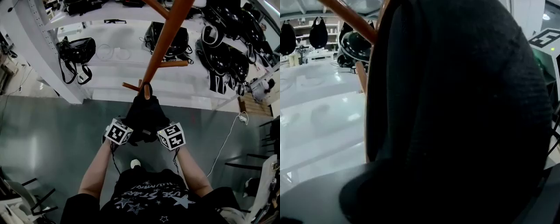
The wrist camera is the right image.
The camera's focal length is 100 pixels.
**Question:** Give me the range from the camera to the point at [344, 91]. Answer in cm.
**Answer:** I'd say 41 cm.

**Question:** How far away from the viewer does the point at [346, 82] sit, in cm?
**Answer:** Around 42 cm.

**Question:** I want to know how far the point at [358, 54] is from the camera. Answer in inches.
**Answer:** The depth is 19 in.

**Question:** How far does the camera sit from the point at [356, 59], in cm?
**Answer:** That's 47 cm.

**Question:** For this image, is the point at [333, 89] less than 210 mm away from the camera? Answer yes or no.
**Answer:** no

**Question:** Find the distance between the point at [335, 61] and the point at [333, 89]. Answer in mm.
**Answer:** approx 359 mm

